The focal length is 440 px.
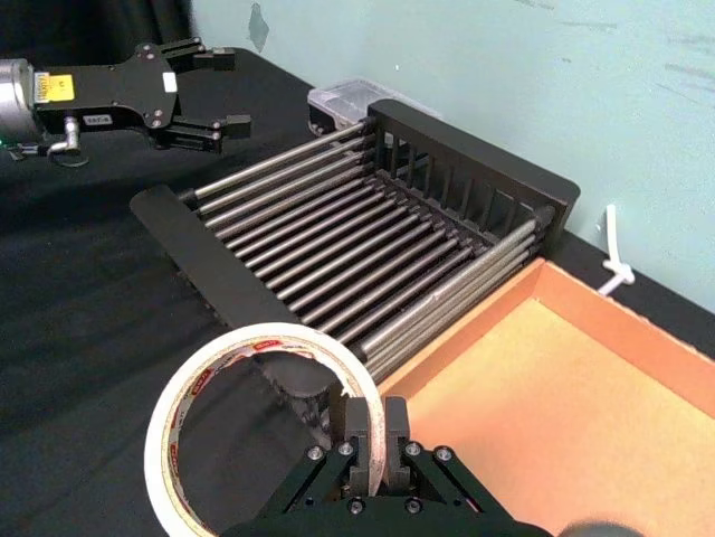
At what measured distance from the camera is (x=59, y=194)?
1.538ft

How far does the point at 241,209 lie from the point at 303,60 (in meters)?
0.400

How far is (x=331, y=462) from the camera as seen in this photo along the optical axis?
148 millimetres

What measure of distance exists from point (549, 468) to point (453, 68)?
1.286 ft

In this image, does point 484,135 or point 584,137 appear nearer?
point 584,137

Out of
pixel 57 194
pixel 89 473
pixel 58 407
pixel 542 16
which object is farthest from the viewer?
pixel 57 194

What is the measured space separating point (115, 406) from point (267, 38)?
2.101 ft

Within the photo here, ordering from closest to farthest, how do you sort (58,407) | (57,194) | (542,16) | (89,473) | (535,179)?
(89,473) < (58,407) < (535,179) < (542,16) < (57,194)

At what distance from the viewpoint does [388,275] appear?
1.233ft

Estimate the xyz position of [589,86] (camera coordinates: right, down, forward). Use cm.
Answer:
(19.5, -16.0, 37.1)

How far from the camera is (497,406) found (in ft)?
0.975

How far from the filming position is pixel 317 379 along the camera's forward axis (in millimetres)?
211

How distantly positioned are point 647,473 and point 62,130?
464 millimetres

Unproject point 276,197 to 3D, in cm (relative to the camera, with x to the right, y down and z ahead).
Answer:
(-7.5, -6.9, 39.4)

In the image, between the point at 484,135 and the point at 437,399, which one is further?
the point at 484,135

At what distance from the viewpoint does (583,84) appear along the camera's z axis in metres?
0.373

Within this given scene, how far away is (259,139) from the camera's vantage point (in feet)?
1.798

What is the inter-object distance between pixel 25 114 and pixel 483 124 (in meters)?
0.404

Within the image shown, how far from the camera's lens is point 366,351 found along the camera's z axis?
0.766 ft

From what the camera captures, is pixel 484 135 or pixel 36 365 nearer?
pixel 36 365

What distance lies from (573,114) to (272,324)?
0.345 metres

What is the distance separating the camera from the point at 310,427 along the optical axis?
28.3 cm

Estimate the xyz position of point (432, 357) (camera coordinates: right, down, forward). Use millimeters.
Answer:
(47, 54, 286)
